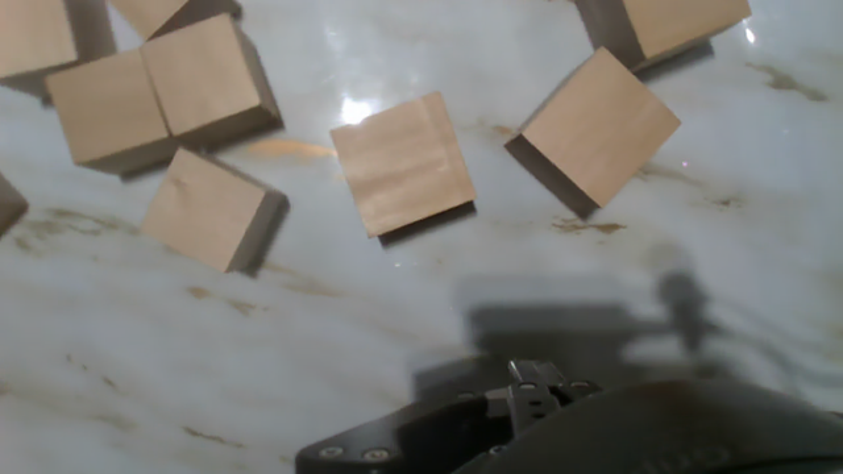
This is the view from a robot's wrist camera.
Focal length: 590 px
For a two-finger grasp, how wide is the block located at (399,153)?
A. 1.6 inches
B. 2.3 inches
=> B
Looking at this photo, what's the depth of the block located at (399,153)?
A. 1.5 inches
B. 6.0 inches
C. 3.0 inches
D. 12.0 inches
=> D
